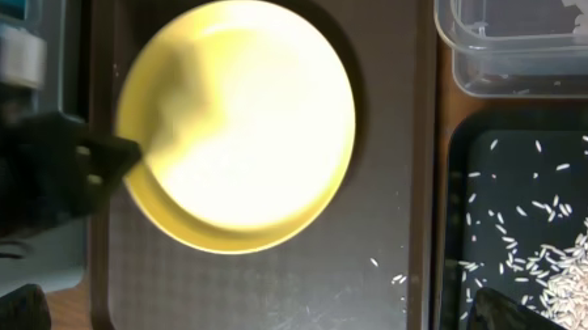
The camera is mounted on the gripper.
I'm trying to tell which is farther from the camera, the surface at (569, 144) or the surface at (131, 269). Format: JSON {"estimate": "surface at (131, 269)"}
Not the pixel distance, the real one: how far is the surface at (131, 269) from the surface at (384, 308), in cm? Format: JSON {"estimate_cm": 22.9}
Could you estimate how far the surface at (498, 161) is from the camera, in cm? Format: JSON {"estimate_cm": 27.2}
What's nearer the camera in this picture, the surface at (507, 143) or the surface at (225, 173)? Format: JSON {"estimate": "surface at (507, 143)"}
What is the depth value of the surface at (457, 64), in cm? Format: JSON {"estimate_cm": 27.4}
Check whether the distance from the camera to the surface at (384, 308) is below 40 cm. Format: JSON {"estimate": true}
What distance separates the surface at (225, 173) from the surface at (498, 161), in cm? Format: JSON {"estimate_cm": 19.3}
